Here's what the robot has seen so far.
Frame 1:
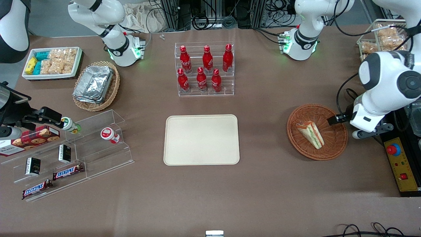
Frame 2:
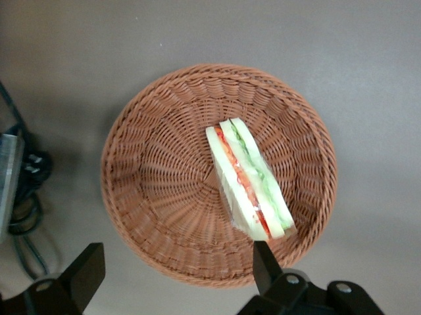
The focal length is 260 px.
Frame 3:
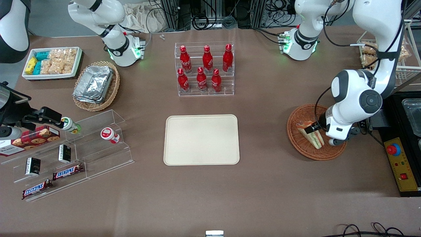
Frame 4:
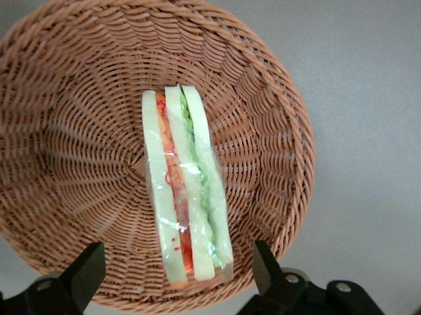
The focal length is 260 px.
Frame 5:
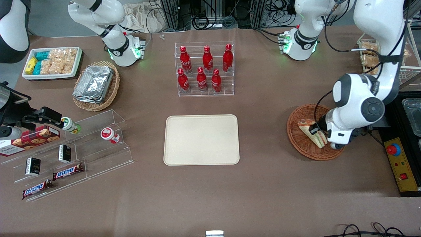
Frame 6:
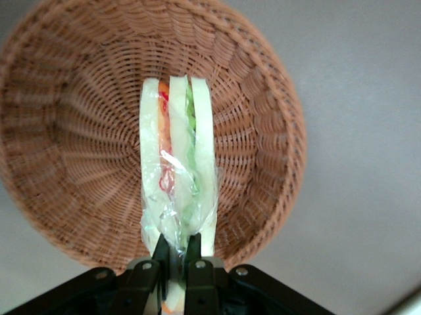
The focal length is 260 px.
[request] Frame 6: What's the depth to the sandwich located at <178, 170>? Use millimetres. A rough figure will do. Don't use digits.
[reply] One hundred sixty-seven millimetres
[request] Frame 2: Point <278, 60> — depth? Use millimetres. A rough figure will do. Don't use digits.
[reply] Three hundred twenty-eight millimetres
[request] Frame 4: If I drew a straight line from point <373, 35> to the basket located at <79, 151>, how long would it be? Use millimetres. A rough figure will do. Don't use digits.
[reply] Two hundred ninety-nine millimetres
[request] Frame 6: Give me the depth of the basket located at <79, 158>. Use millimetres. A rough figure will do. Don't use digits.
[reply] Two hundred seventy-nine millimetres
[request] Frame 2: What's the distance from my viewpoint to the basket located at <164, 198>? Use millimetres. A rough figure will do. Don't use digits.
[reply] Three hundred sixty-six millimetres
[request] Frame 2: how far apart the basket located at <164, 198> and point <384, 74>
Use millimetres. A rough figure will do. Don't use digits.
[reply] Three hundred thirty-five millimetres
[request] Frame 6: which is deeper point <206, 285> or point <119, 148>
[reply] Point <119, 148>
